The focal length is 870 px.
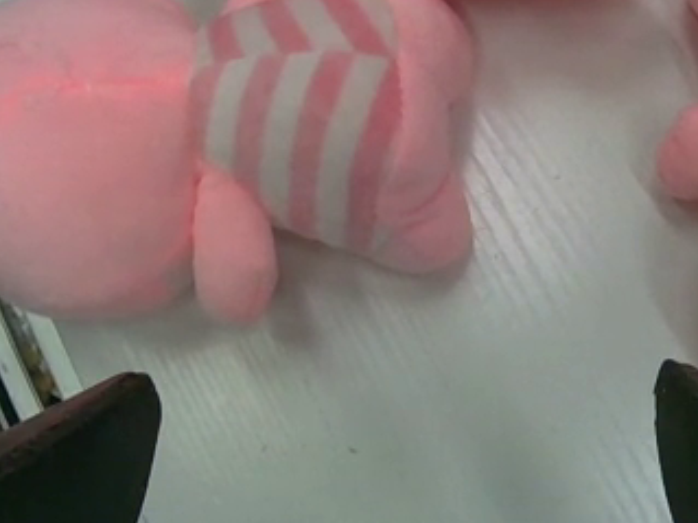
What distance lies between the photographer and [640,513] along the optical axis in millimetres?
280

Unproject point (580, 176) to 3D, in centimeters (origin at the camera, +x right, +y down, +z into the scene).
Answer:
(8.4, -3.1, 30.7)

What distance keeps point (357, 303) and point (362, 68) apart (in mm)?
93

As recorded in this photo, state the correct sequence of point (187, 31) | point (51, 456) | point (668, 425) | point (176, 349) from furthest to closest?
point (176, 349) > point (187, 31) > point (668, 425) > point (51, 456)

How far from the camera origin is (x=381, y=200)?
0.867ft

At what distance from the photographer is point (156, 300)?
11.23 inches

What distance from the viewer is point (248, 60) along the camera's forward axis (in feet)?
0.857

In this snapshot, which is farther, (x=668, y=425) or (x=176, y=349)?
(x=176, y=349)

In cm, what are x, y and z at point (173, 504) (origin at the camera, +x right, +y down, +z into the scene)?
(-6.2, 8.6, 31.2)

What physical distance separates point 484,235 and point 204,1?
0.148 meters

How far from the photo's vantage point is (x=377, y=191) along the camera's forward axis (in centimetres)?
26.2

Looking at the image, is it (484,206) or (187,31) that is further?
(484,206)

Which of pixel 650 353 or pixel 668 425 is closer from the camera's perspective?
pixel 668 425

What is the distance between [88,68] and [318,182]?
7.7 centimetres

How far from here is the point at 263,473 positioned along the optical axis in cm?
30.8

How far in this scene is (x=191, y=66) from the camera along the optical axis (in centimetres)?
26.8

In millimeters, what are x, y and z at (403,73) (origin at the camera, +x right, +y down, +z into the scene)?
(16, -55, 256)

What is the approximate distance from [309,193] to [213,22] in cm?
6.4

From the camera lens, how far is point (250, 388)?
1.035ft

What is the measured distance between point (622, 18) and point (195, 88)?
16.1 centimetres

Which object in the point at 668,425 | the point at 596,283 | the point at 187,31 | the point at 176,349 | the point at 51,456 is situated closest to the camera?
the point at 51,456

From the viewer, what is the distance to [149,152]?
10.50 inches

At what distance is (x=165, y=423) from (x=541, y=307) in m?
0.142
